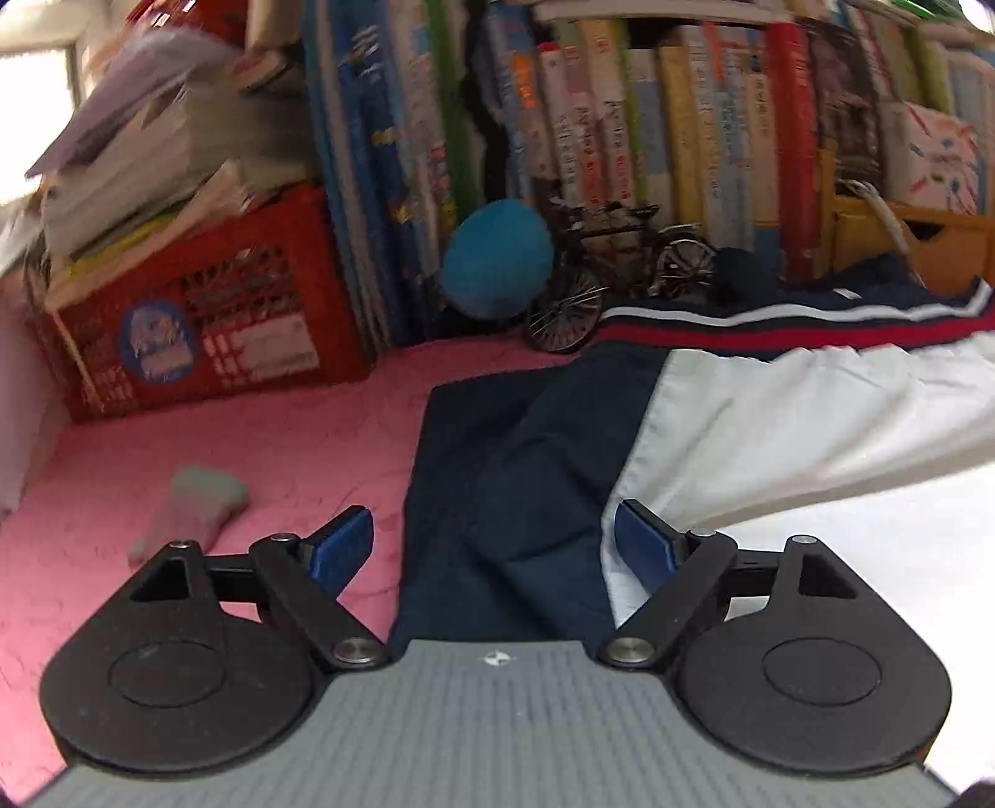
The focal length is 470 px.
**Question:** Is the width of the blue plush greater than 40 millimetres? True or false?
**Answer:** true

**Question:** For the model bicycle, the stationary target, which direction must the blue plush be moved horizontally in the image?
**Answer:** right

